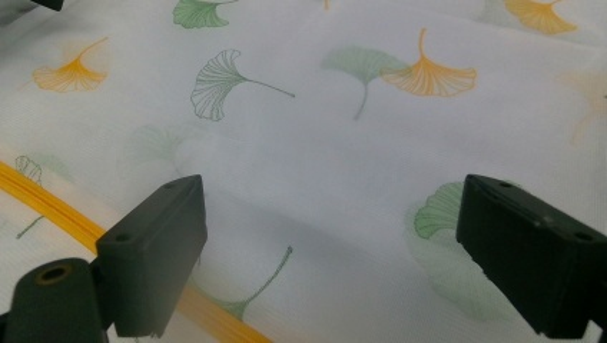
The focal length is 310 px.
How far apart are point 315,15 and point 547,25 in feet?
0.504

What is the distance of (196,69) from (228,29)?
0.146 feet

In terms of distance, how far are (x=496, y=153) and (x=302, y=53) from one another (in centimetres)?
12.9

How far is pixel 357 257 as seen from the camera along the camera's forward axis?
0.436 ft

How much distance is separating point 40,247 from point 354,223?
146mm

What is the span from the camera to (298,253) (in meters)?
0.135

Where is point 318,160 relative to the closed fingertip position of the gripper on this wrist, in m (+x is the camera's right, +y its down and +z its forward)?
(-0.001, -0.012, 0.047)

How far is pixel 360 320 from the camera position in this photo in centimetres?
12.0

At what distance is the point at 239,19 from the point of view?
0.230m

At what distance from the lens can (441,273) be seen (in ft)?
0.417

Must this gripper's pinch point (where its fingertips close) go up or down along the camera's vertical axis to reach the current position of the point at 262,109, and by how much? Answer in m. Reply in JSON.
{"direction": "up", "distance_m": 0.042}

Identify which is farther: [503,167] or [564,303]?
[503,167]

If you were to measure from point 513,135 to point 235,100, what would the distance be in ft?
0.503

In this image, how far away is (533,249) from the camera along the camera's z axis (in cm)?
7.0

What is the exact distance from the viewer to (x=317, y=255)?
13.4 cm

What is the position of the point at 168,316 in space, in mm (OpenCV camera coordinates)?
(-33, 36, 76)

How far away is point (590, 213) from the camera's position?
5.35 inches

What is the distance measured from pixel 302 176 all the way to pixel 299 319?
0.065 meters

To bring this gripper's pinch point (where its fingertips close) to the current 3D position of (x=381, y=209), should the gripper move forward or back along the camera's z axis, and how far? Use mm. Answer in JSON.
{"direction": "forward", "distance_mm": 31}

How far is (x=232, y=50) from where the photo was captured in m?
0.211

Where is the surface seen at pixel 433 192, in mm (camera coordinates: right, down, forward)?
(61, 10, 146)

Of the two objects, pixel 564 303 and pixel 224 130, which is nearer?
pixel 564 303

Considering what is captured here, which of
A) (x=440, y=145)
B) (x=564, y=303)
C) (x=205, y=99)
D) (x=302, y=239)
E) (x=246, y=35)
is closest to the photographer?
(x=564, y=303)

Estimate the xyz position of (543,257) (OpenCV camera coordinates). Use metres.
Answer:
(0.053, 0.019, 0.067)

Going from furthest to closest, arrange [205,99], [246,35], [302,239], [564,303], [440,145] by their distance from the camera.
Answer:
1. [246,35]
2. [205,99]
3. [440,145]
4. [302,239]
5. [564,303]

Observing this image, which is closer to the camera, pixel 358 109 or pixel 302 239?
pixel 302 239

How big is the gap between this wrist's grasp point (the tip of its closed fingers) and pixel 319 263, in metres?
0.039
